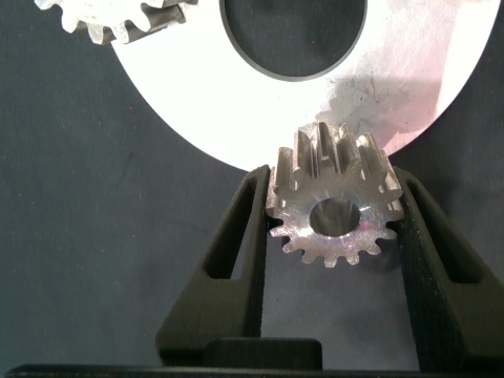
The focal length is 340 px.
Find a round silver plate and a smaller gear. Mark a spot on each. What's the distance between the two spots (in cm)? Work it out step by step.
Round silver plate: pixel (235, 108), depth ≈ 14.0 cm
Smaller gear: pixel (334, 188), depth ≈ 9.9 cm
Gap across the image ≈ 4.9 cm
Depth gap = 14.0 - 9.9 = 4.1 cm
Distance = √(gap across the image² + depth gap²) = √(4.9² + 4.1²) = 6.4 cm
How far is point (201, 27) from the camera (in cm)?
12.4
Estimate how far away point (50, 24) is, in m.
0.130
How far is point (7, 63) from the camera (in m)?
0.140
